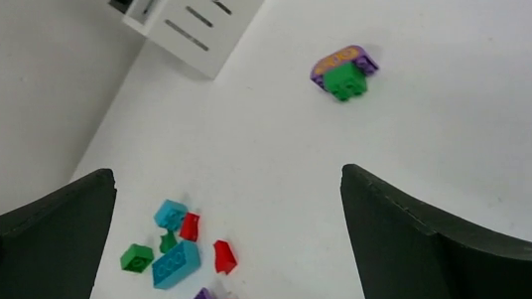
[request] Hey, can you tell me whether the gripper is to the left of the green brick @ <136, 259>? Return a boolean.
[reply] False
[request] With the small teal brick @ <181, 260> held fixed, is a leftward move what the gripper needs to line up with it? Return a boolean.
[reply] True
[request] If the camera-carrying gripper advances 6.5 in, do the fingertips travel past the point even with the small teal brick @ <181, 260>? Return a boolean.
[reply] True
